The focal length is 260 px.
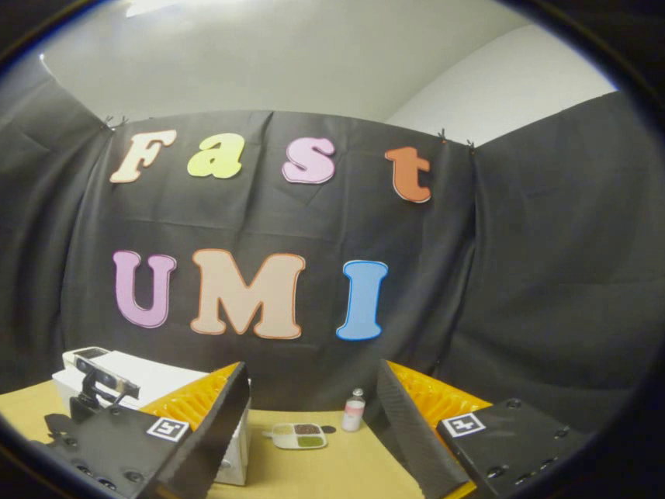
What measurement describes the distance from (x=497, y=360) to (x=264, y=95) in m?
2.387

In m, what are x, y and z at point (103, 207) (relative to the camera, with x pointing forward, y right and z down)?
(0.669, -0.912, -0.210)

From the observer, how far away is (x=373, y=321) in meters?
0.823

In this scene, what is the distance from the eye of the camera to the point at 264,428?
22.64 inches

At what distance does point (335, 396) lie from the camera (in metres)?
0.764

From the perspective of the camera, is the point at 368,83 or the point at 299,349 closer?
the point at 299,349

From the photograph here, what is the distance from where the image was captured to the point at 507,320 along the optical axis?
0.646m

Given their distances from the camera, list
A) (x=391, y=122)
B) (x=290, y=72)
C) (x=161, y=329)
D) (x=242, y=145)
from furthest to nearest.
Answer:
(x=391, y=122), (x=290, y=72), (x=242, y=145), (x=161, y=329)

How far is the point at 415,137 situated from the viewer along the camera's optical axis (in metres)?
0.972

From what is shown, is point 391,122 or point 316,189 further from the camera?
point 391,122

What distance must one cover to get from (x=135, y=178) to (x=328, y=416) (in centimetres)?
128.5

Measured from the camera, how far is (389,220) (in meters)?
0.886

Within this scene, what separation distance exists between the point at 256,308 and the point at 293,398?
403 mm

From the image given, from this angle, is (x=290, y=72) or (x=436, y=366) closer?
(x=436, y=366)

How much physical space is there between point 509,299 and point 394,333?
0.434 metres

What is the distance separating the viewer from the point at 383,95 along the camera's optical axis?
167.4cm

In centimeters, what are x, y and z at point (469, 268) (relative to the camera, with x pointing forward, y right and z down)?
(88.7, 55.2, 7.8)

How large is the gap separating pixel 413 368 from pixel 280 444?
1.947ft

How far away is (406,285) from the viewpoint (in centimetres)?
86.8

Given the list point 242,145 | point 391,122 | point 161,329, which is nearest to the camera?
point 161,329

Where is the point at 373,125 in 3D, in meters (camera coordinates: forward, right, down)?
(0.957, 0.191, -0.616)

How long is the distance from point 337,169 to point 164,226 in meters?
0.677

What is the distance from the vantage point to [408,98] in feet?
5.449
